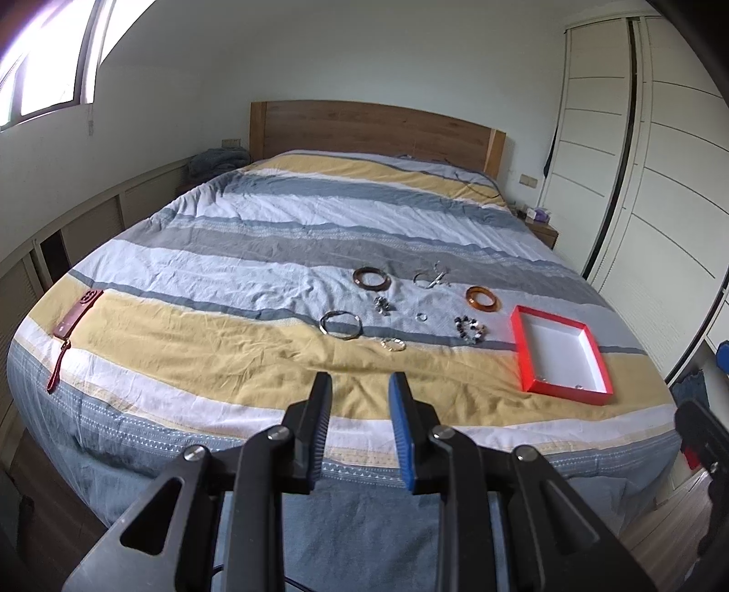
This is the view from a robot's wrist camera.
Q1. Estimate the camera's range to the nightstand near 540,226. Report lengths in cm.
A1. About 164.7 cm

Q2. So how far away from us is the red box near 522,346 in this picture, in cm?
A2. About 43.6 cm

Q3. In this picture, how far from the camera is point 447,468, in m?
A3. About 0.066 m

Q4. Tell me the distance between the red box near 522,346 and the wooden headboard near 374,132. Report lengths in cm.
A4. About 174.6 cm

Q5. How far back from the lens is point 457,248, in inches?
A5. About 30.8 in

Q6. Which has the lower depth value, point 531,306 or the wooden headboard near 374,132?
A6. Point 531,306

